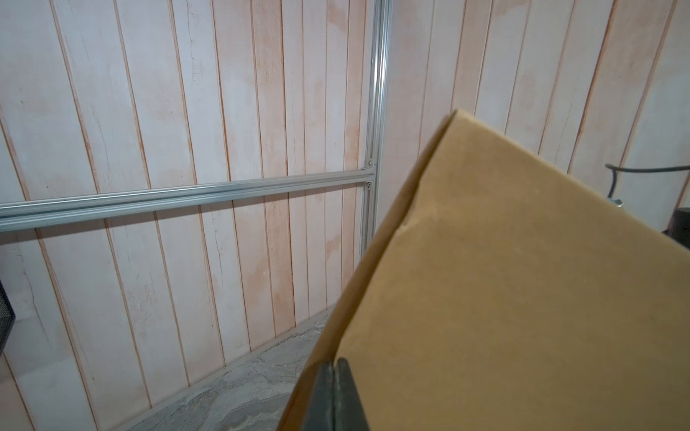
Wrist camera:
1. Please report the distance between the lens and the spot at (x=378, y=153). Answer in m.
0.768 m
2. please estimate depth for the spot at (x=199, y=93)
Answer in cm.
46.1 cm
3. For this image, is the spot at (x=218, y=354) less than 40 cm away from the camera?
No
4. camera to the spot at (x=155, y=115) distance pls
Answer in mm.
421 mm
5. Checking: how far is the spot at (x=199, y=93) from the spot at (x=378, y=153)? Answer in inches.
18.7 in
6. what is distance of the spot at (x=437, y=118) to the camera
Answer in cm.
65.7 cm
